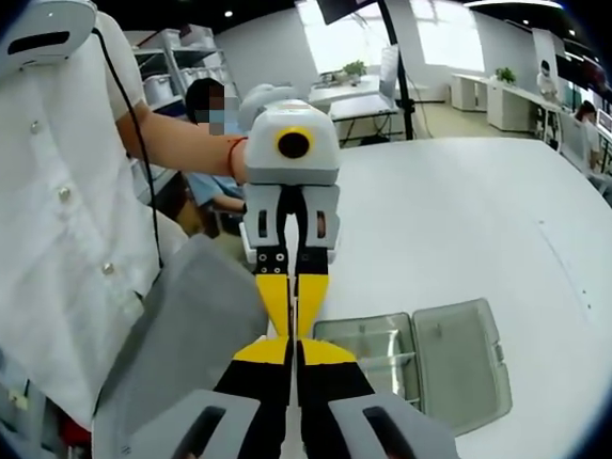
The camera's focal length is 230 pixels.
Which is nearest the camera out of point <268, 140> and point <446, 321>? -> point <268, 140>
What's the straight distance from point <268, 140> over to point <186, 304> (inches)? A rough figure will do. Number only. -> 9
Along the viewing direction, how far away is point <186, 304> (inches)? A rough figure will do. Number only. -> 10
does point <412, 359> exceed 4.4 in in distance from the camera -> yes
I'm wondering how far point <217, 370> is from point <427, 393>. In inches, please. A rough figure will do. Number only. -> 10
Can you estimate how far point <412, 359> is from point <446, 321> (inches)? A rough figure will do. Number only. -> 3
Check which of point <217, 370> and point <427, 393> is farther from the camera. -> point <217, 370>
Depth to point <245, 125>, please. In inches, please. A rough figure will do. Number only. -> 7
